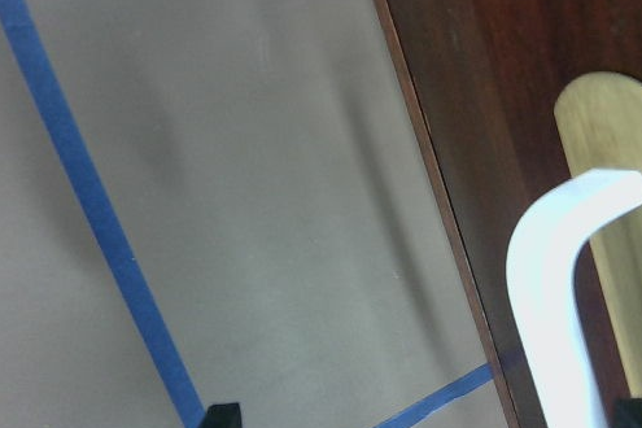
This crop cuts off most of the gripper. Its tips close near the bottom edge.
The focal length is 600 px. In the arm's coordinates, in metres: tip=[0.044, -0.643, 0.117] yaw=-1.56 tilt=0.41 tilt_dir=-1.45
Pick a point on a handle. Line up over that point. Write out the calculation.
Handle: at (553, 314)
Where the gripper would land: (299, 312)
Error right in the picture ≈ 0.019 m
Error up in the picture ≈ 0.032 m
Picture right, in the arm's axes = (cos(yaw), sin(yaw)) = (cos(-1.56), sin(-1.56)) = (0.011, -1.000)
Picture up, in the arm's axes = (-sin(yaw), cos(yaw)) = (1.000, 0.011)
Move = error right × picture right + error up × picture up = 0.019 × (0.011, -1.000) + 0.032 × (1.000, 0.011) = (0.032, -0.019) m
Target = tip + move = (0.044, -0.643) + (0.032, -0.019) = (0.076, -0.662) m
Length of the move = √(0.032² + (-0.019)²) = 0.037 m
Lined up to begin with (within 0.02 m)? 0.037 ≥ 0.02, so no
